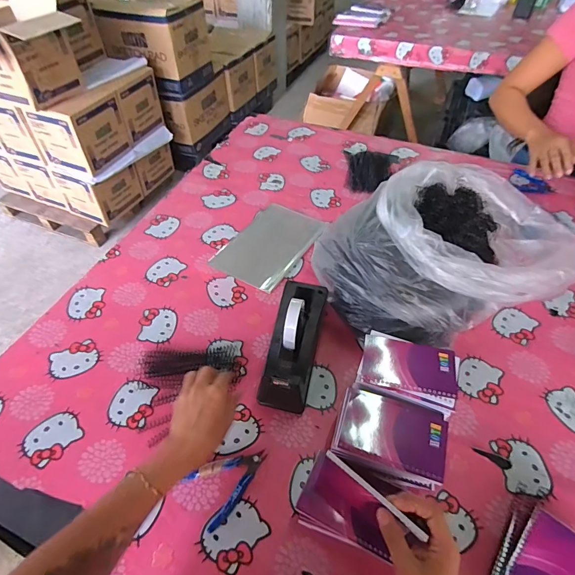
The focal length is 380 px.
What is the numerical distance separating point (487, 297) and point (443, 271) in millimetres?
91

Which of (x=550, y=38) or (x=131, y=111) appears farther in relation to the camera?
(x=131, y=111)

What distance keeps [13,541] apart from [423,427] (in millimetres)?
590

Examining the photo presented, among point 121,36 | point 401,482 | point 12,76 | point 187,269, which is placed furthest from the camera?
point 121,36

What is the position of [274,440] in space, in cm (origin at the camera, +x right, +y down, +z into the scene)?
(-2.0, 24.0, 58.3)

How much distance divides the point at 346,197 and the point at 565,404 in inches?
25.53

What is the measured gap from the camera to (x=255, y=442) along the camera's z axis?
58.0 centimetres

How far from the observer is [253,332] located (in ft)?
2.349

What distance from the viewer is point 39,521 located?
1.659ft

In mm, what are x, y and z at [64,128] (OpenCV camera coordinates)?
(-1073, -759, 1822)

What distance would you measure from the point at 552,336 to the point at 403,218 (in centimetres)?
38.8

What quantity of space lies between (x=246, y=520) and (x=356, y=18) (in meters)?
2.463

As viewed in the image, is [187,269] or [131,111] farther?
[131,111]

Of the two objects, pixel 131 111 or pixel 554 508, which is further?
pixel 131 111

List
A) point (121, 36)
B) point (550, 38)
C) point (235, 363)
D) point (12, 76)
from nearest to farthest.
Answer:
1. point (235, 363)
2. point (550, 38)
3. point (12, 76)
4. point (121, 36)

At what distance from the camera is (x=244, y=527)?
1.653ft

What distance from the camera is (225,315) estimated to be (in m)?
0.747

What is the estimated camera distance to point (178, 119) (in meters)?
2.542

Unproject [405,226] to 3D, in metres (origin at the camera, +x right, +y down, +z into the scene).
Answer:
(0.181, -0.093, 0.595)

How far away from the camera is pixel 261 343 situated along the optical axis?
69.9 cm

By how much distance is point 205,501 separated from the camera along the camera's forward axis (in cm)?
52.4

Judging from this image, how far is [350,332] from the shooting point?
2.348ft

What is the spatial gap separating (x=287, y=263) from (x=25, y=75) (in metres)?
1.702
